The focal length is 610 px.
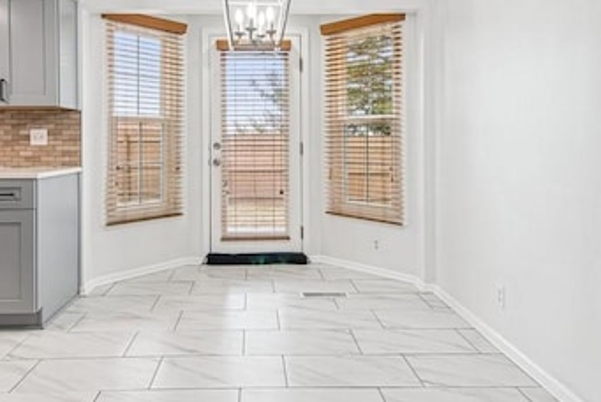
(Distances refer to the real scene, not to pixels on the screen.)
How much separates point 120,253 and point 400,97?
8.42ft

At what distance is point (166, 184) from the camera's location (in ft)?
17.2

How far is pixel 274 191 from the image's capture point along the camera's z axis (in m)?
5.63

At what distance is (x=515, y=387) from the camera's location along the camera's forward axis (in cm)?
289

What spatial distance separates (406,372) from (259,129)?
3026mm

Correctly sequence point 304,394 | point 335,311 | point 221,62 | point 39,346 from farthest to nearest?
point 221,62 > point 335,311 > point 39,346 > point 304,394

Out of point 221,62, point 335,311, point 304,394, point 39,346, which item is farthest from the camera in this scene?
point 221,62

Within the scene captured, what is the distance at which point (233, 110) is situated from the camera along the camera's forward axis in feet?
18.0

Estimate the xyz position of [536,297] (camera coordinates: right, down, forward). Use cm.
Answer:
(108, 43, 294)

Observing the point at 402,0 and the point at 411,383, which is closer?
the point at 411,383

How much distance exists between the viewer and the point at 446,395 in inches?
109

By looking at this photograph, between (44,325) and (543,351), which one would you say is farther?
(44,325)

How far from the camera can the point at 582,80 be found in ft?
8.08

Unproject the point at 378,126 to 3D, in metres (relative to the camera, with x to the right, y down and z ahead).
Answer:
(0.63, -0.63, 5.07)

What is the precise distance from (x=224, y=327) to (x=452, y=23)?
2.44m

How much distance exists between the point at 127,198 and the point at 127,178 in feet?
0.52

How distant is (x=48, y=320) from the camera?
3.75 meters

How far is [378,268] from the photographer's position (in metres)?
5.16

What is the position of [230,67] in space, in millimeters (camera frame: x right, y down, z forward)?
(-651, -1222, 5419)

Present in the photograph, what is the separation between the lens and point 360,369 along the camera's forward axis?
3055 millimetres

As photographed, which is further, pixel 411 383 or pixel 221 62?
pixel 221 62

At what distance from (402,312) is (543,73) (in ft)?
6.14

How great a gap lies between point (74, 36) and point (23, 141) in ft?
2.83
